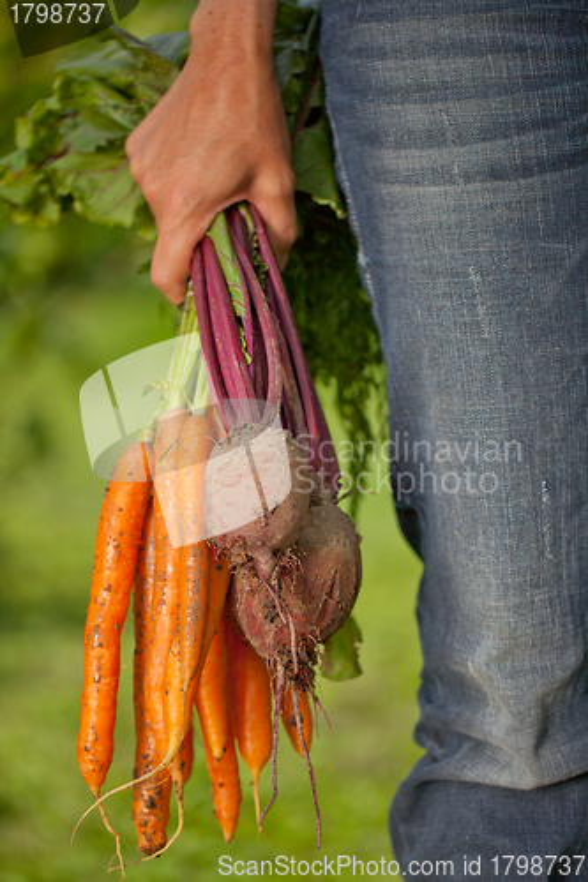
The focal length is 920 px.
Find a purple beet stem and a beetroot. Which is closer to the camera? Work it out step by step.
Purple beet stem: at (297, 357), depth ≈ 47.0 cm
Beetroot: at (301, 593), depth ≈ 41.8 cm
Compare the depths: 41.8 < 47.0
Answer: beetroot
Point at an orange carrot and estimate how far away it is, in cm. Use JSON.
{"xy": [163, 595], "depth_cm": 45.1}
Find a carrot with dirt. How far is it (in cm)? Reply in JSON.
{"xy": [110, 611], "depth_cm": 46.8}
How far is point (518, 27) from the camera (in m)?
0.413
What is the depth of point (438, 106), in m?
0.425
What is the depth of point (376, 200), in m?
0.453
